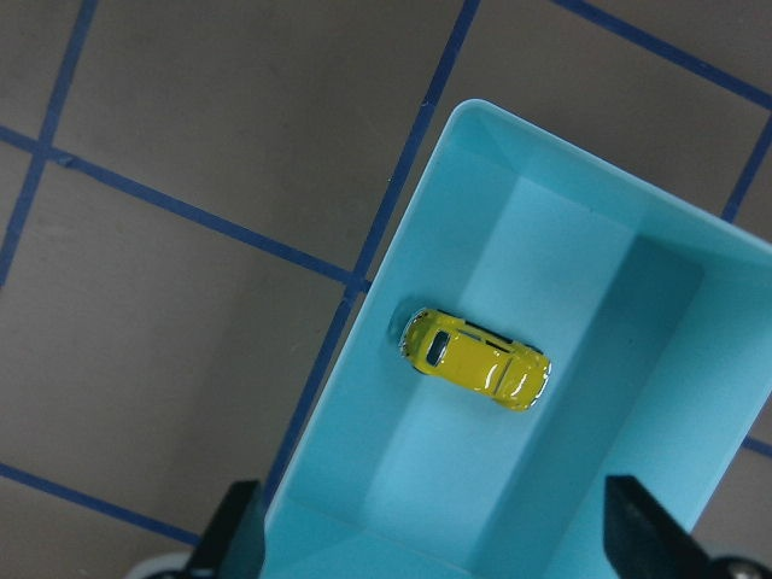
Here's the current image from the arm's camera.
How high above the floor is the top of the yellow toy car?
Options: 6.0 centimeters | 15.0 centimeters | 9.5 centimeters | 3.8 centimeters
3.8 centimeters
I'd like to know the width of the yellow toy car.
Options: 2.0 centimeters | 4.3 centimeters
4.3 centimeters
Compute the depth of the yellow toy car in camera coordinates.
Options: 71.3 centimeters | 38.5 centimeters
38.5 centimeters
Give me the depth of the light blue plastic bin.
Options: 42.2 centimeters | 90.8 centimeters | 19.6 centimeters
42.2 centimeters
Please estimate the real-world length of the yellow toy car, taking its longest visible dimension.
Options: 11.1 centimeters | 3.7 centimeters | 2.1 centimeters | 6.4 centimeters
11.1 centimeters
